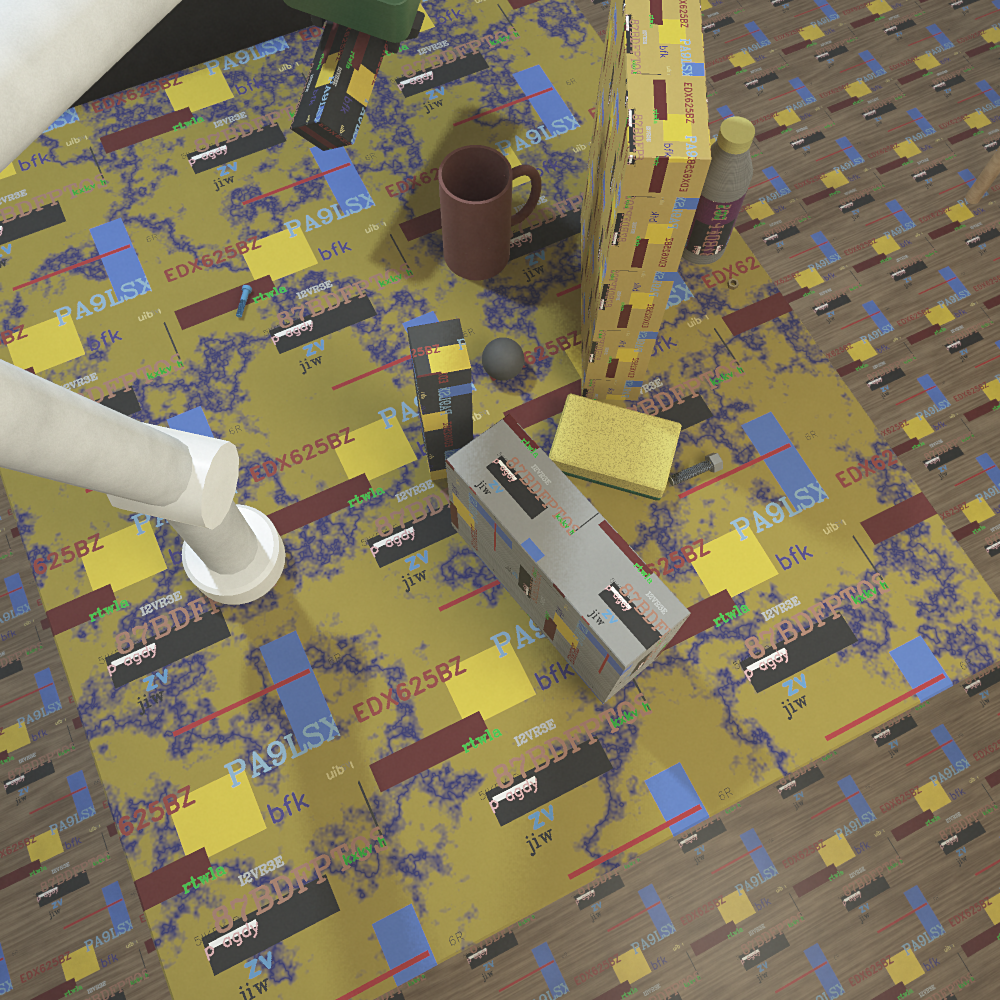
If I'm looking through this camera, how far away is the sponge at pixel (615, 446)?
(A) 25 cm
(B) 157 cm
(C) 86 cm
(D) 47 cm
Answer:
(C)
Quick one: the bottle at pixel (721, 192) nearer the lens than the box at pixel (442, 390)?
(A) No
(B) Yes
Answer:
(A)
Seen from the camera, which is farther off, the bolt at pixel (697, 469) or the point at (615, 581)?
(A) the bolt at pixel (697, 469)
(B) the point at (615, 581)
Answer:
(A)
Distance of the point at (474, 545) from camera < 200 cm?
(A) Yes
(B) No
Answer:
(A)
